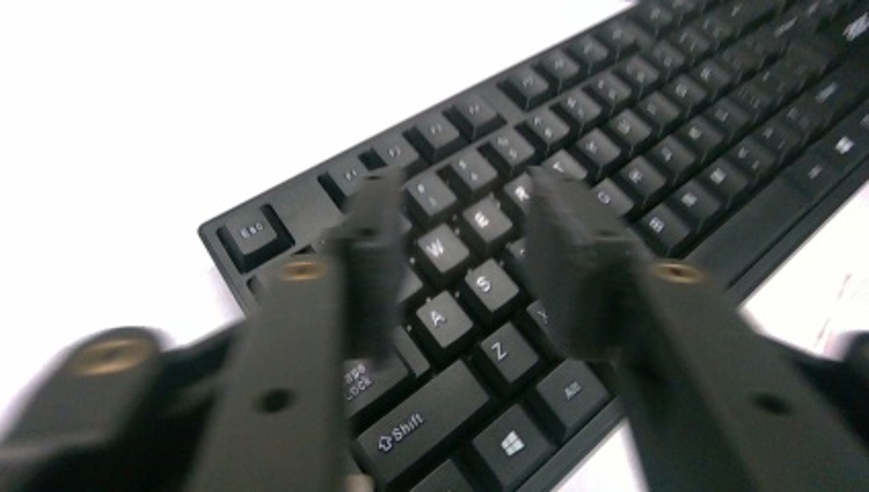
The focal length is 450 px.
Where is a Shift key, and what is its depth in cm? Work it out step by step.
Pixel: (410, 435)
Edges: (405, 402), (444, 453)
Apparent size = √((444 − 405)² + (453 − 402)²) = 64 px
Actual size ≈ 1.7 cm
Distance from the camera = focal length × actual size / apparent size = 450 × 1.7 / 64 = 12.0 cm
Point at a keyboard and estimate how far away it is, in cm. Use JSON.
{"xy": [691, 107], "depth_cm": 18.6}
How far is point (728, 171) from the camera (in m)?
0.170
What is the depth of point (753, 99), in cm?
19.0
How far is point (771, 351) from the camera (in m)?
0.063
